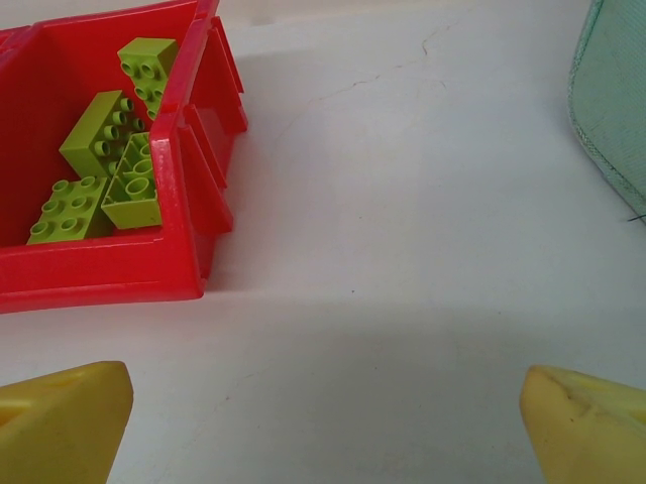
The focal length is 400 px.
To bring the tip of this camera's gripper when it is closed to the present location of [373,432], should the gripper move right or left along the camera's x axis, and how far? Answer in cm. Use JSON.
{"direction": "right", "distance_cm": 1.8}

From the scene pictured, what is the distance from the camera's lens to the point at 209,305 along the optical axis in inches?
7.51

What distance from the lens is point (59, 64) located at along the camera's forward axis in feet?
0.817

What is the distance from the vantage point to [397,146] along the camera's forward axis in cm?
24.2

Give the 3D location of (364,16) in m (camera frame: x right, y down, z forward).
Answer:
(0.040, -0.207, 0.362)

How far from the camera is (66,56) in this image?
25.1cm

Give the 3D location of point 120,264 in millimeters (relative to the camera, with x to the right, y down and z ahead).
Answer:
(-83, 9, 163)

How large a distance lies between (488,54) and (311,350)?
0.842 feet

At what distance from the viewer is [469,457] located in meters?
0.136

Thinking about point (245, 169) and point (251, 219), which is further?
point (245, 169)

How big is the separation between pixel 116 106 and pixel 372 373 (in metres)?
0.236

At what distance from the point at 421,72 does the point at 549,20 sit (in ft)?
0.388

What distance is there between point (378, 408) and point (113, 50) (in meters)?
0.262

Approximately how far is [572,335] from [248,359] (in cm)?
13.3

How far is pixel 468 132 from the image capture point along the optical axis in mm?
241

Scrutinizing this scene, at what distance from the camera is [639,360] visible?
0.147m

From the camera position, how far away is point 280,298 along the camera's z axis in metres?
0.187

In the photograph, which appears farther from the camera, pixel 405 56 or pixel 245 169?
pixel 405 56

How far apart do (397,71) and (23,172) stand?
25.0cm

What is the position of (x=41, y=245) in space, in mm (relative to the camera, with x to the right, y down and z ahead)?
(-119, 1, 167)

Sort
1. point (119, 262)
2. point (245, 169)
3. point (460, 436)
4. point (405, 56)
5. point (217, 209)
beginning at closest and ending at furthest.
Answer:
point (460, 436), point (119, 262), point (217, 209), point (245, 169), point (405, 56)

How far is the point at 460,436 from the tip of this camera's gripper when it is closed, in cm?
7.6

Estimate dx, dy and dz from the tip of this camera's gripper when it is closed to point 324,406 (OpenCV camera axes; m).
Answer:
(0.000, 0.030, 0.059)

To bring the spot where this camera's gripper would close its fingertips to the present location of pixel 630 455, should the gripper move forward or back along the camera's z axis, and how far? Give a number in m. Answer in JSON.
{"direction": "back", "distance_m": 0.031}

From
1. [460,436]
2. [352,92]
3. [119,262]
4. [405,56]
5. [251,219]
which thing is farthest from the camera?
[405,56]

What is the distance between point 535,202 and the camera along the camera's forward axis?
20.1 centimetres

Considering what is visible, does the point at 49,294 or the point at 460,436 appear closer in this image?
the point at 460,436
